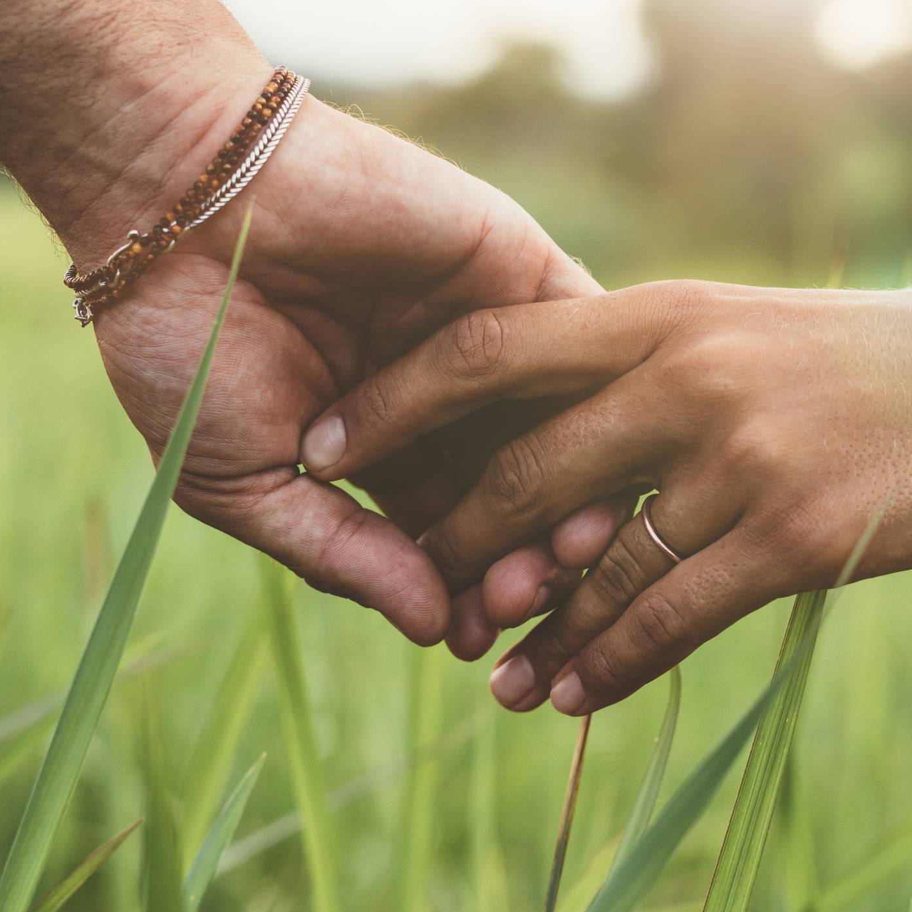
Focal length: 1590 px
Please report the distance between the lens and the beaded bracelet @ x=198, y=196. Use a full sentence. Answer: The beaded bracelet @ x=198, y=196 has a depth from the camera of 33.0 centimeters.
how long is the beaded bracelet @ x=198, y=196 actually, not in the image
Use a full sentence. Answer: Tip to tip, the beaded bracelet @ x=198, y=196 measures about 6.8 centimeters.
